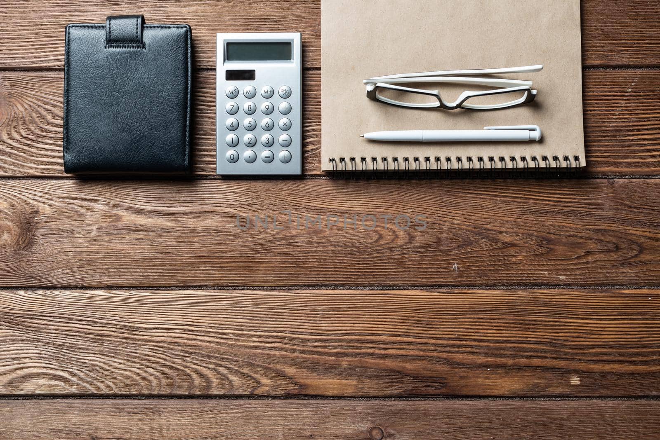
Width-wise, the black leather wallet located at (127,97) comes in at 0.100 m.
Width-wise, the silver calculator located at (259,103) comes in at 0.069 m.
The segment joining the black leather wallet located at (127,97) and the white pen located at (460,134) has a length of 0.266 m.
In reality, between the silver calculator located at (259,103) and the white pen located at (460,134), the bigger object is the white pen.
